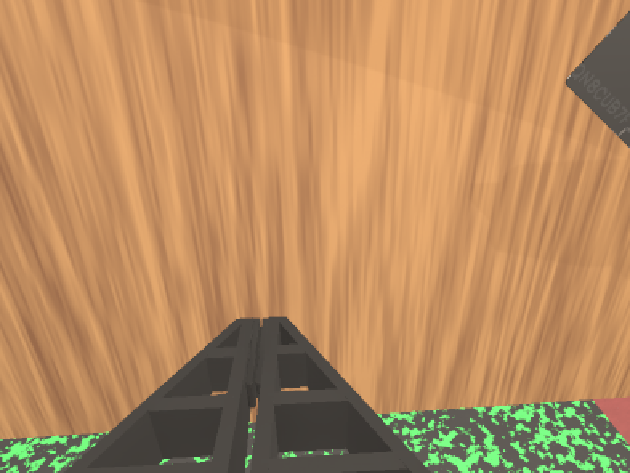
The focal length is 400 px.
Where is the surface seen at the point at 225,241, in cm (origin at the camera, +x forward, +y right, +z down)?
(24.9, -5.6, 0.2)

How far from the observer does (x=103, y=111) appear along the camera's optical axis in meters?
0.21

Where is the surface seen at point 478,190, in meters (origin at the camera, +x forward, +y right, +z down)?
(0.243, 0.099, -0.029)

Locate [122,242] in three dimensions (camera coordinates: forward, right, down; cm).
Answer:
(24.6, -11.8, 0.3)

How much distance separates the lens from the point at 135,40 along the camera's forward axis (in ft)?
0.63

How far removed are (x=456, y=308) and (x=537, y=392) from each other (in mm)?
118

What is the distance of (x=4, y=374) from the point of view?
0.29 meters

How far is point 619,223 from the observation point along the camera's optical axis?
0.855 ft

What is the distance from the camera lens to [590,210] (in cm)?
25.5

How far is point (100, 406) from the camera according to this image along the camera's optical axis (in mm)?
310

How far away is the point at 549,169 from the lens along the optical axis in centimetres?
23.9

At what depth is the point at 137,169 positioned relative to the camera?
0.22 meters

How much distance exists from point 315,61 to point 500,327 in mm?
227

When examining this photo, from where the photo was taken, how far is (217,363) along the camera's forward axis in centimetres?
9.2
